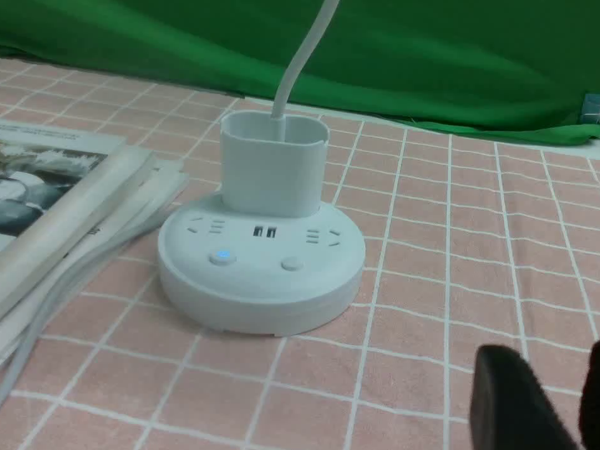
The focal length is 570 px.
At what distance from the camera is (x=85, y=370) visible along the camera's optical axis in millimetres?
302

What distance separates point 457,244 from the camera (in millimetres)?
430

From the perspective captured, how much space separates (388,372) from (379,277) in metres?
0.085

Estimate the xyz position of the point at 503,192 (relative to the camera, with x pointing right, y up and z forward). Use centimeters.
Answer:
(18.1, 2.9, 50.6)

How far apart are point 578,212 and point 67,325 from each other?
1.338 feet

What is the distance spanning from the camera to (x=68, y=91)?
59.0 cm

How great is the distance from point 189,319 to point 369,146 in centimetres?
29.0

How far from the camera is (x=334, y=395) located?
301 mm

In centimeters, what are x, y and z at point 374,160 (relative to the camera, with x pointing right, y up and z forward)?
(7.0, 6.1, 53.6)

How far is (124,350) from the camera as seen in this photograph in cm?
31.6

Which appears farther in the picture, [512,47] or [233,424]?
[512,47]

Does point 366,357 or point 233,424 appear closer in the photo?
point 233,424

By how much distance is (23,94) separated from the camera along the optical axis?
57.1 cm

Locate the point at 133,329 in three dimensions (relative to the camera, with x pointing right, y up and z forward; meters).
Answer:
(-0.094, -0.059, 0.330)

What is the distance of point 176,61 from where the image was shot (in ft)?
2.073

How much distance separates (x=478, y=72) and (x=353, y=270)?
34.0 centimetres

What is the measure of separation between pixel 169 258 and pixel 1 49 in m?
0.454

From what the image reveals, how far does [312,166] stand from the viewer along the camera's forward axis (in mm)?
372

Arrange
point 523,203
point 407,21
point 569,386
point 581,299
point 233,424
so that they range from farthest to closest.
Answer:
point 407,21 → point 523,203 → point 581,299 → point 569,386 → point 233,424

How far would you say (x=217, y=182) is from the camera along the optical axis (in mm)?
479

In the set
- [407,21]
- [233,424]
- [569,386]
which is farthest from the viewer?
[407,21]

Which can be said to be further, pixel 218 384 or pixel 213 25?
pixel 213 25

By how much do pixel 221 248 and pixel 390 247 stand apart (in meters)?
0.132
